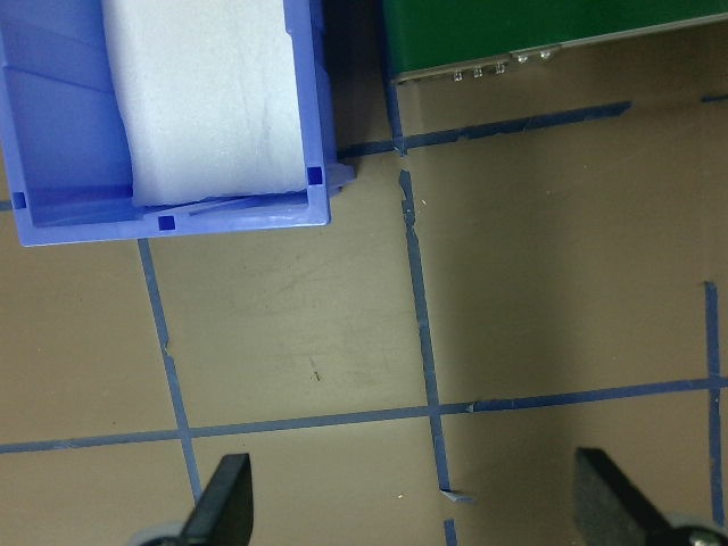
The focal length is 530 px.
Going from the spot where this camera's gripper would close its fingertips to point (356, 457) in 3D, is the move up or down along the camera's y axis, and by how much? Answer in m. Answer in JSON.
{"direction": "down", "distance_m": 0.113}

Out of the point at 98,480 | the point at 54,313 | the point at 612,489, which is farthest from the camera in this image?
the point at 98,480

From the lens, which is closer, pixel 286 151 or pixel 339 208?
pixel 286 151

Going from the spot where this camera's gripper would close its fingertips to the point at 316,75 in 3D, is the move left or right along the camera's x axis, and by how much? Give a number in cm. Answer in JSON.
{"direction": "left", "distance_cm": 4.1}

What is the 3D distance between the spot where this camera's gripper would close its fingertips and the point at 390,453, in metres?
0.345

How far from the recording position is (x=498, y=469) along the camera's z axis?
1.579 ft

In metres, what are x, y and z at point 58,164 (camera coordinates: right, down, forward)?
(-0.206, -0.074, 0.352)

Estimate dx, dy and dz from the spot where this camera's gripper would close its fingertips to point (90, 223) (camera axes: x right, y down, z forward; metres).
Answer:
(-0.185, -0.090, 0.168)

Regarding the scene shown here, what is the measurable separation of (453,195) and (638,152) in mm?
148

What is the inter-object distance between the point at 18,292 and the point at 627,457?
574 mm

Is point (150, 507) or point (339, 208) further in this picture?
point (150, 507)

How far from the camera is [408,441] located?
1.587 ft

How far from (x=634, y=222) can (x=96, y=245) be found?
0.461 meters

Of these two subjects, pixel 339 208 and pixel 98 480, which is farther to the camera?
pixel 98 480

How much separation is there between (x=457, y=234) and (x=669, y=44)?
213 mm

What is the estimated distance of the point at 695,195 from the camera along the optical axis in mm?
419

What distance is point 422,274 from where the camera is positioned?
45.1cm

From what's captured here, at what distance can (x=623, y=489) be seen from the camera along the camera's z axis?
0.394 feet

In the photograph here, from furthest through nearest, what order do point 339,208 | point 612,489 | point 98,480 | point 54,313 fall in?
point 98,480 → point 54,313 → point 339,208 → point 612,489

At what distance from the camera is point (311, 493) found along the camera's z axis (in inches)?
19.81

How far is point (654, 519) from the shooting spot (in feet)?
0.362

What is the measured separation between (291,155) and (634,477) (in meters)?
0.410

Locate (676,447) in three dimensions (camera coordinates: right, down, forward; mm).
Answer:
(272, 152, 463)

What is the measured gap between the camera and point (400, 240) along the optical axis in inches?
17.60

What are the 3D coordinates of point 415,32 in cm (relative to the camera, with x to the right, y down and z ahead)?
(3.2, -16.0, 34.7)

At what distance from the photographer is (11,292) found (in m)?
0.488

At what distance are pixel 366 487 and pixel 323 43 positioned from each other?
15.46 inches
